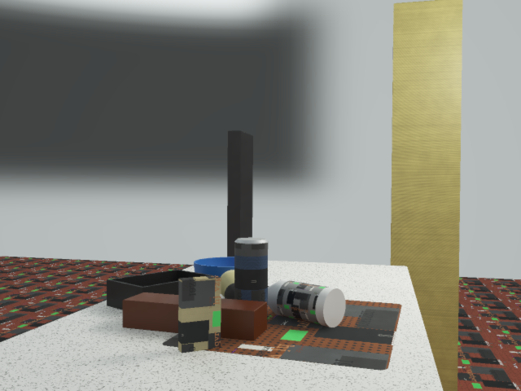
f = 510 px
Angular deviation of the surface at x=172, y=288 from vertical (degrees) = 0
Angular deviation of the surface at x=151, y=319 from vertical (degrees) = 0
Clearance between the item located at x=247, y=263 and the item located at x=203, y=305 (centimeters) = 9.9
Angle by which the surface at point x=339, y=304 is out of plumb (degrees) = 0
